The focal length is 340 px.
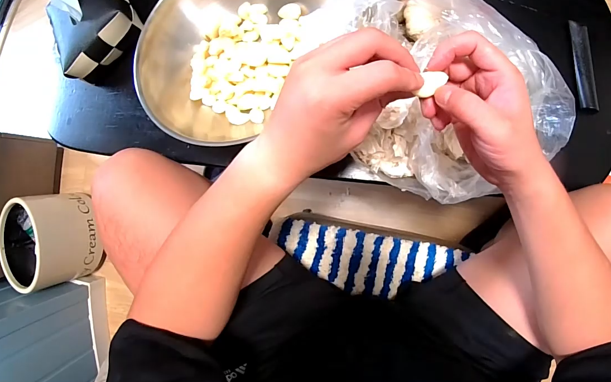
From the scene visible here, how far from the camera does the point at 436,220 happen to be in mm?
766

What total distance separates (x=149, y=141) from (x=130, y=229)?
6.34 inches

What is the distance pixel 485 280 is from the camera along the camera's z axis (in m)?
0.373

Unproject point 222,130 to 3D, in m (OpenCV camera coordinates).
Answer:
(-0.111, -0.082, 0.442)

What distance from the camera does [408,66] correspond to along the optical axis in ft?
0.720

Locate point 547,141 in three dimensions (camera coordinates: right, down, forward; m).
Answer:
(0.267, -0.068, 0.317)

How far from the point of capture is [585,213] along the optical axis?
0.927 feet

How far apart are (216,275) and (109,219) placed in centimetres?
15.4

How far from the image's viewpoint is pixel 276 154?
248 millimetres

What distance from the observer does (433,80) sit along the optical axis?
0.750ft

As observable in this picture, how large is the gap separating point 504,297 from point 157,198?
0.396 metres

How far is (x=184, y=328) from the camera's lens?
0.269 m

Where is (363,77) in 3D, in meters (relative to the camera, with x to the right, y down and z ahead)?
(0.032, -0.068, 0.193)

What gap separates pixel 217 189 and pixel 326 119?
0.116 meters

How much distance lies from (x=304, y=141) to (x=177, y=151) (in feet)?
0.919

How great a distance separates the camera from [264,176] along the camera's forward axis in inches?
10.01

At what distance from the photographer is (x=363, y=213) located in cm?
80.0

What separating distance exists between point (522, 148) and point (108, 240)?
0.401m
